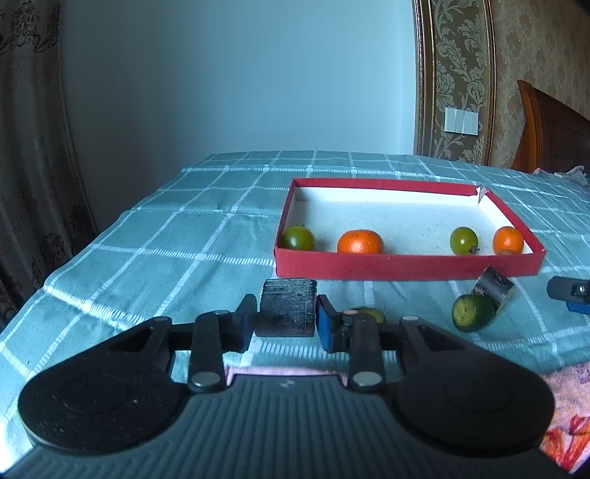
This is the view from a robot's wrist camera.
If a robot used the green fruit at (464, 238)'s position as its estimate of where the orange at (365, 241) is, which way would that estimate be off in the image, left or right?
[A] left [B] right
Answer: B
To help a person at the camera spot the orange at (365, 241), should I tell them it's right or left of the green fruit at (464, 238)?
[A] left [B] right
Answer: A
